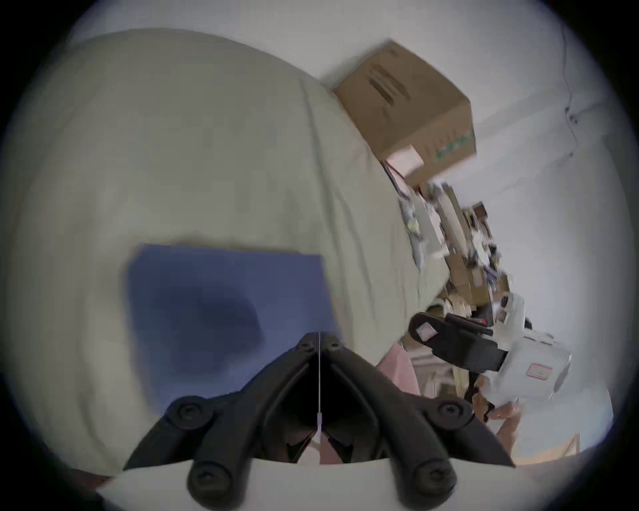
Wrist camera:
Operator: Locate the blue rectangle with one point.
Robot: (224, 303)
